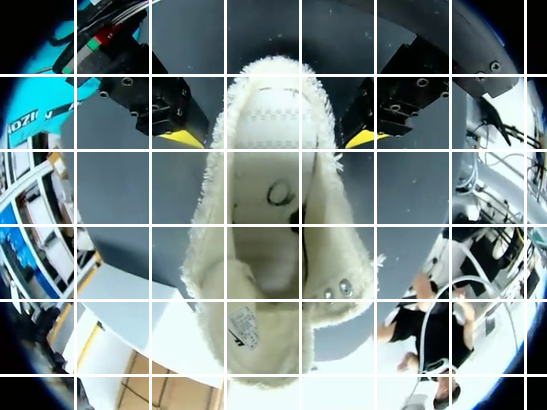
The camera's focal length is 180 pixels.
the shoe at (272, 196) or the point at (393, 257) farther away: the point at (393, 257)
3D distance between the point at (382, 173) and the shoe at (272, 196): 10.1 centimetres
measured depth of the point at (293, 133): 12.5 centimetres
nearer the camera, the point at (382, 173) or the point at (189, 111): the point at (189, 111)
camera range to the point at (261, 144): 13.1 centimetres
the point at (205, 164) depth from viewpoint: 15.6 centimetres
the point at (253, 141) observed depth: 13.1 centimetres
